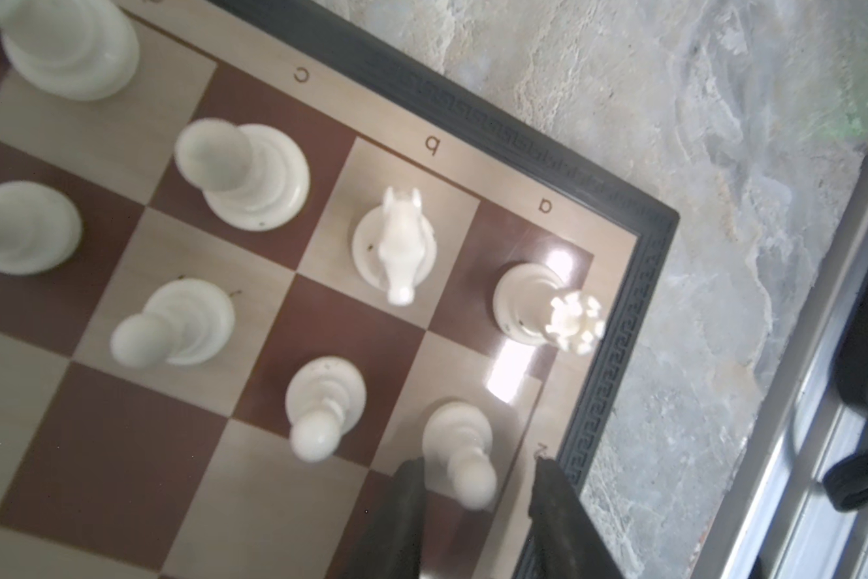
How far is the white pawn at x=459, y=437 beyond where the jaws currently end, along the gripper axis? Around 0.8cm forward.
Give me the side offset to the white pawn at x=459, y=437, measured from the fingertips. Roughly 0.3cm left.
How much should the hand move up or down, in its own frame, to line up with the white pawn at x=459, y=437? 0.4cm up.
